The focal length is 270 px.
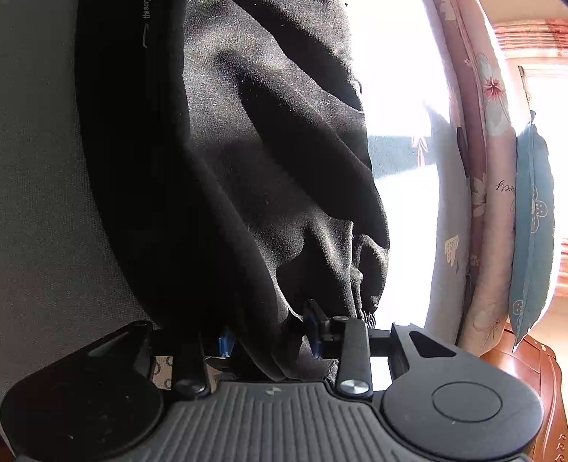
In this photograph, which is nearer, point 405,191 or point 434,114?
point 405,191

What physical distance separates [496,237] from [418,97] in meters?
0.535

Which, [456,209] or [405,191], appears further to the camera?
[456,209]

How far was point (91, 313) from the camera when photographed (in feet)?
0.366

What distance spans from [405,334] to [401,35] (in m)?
0.488

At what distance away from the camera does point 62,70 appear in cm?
8.8

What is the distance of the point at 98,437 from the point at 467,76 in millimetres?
1062

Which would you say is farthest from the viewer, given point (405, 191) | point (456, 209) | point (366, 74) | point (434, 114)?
point (456, 209)

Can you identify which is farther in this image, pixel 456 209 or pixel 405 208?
pixel 456 209

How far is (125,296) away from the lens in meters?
0.124

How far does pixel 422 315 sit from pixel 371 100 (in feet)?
1.201

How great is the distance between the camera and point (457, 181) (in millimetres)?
575

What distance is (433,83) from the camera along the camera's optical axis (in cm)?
46.3

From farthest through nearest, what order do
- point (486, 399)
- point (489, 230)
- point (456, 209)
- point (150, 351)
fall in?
point (489, 230), point (456, 209), point (150, 351), point (486, 399)

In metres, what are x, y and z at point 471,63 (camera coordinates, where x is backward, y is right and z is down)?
(-0.645, 0.632, -0.565)

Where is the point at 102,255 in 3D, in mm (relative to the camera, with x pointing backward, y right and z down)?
(-117, -90, 12)

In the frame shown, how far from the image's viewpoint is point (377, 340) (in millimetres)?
84

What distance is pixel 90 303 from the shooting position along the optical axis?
0.111 meters

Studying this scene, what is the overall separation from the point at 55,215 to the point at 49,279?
31mm

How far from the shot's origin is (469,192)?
71.0 centimetres

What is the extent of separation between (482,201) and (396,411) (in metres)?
0.901

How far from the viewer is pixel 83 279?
109mm

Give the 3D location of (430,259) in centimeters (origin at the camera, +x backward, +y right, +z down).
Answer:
(-43.6, 25.5, 4.7)
